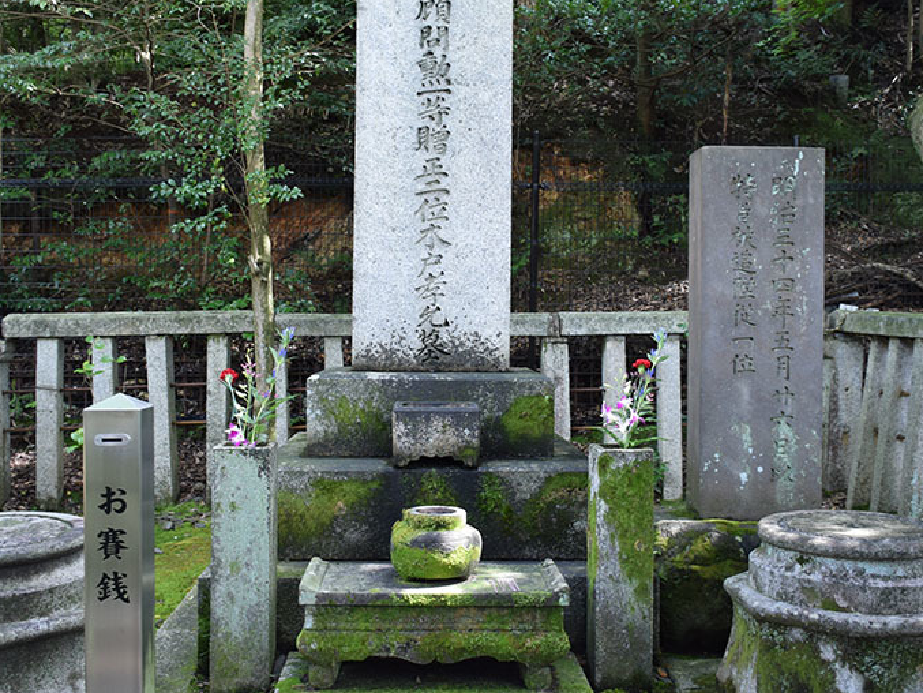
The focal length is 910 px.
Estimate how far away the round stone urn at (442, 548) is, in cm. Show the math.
Opposite edges: (390, 543), (482, 543)
Physical size ≈ 34.8 cm
Apparent size = 482 - 390 = 92 px
Distance = focal length × physical size / apparent size = 910 × 34.8 / 92 = 344.2 cm
